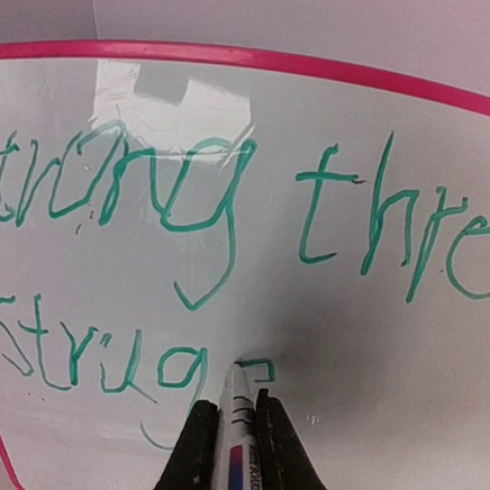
distance from fingertips to the marker located at (236,468): 3.1 cm.
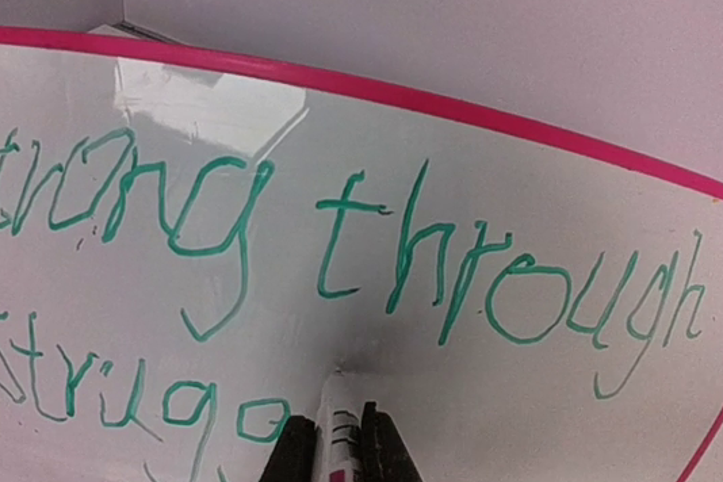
distance from fingertips to the whiteboard located at (187,232): 7.3 cm.
